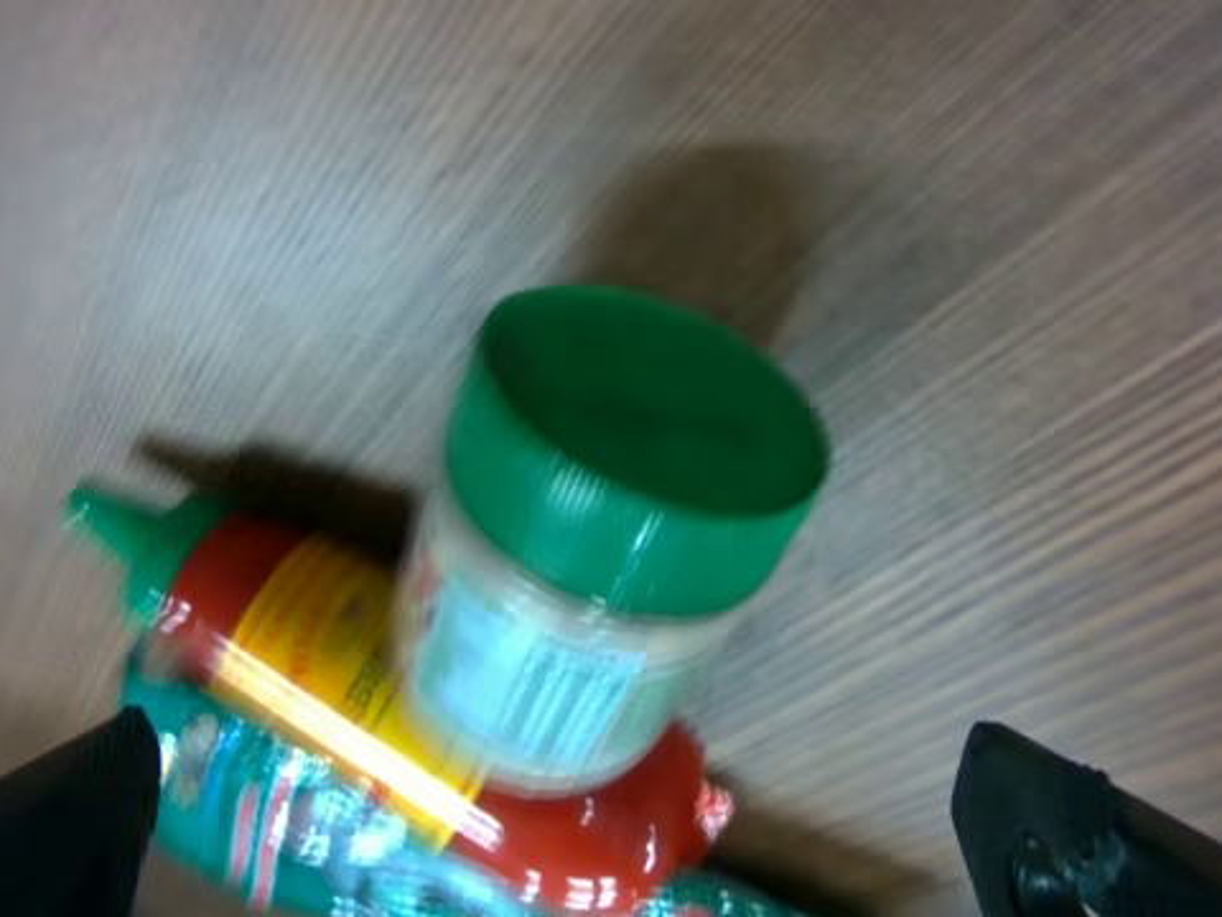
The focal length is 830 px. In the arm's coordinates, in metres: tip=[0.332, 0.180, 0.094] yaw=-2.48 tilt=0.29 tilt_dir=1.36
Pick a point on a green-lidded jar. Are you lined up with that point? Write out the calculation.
Green-lidded jar: pixel (635, 436)
Going straight down, the gripper lands at: (616, 542)
Error right in the picture: about 0.000 m
Error up in the picture: about 0.011 m
Picture right, in the arm's axes = (cos(yaw), sin(yaw)) = (cos(-2.48), sin(-2.48)) = (-0.789, -0.614)
Picture up, in the arm's axes = (-sin(yaw), cos(yaw)) = (0.614, -0.789)
Move = error right * picture right + error up * picture up = 0.000 * (-0.789, -0.614) + 0.011 * (0.614, -0.789) = (0.007, -0.009) m
New position = tip + move = (0.332, 0.180) + (0.007, -0.009) = (0.339, 0.171) m
Length of the move = sqrt(0.007^2 + (-0.009)^2) = 0.011 m
Lined up (within 0.02 m)? 0.011 < 0.02, so yes
